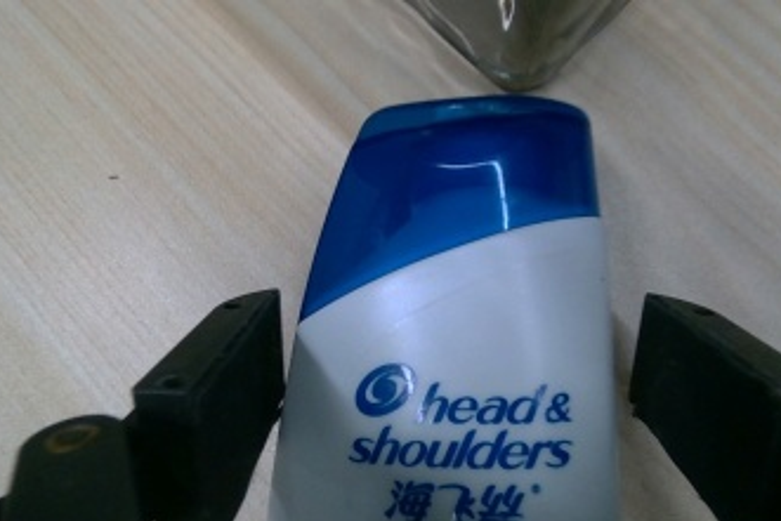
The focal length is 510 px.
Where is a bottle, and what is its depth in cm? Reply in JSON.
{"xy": [447, 446], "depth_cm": 7.4}
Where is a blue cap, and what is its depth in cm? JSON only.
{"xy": [468, 168], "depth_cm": 8.1}
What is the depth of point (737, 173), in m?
0.112
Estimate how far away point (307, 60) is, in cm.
12.1
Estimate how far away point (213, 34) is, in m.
0.123
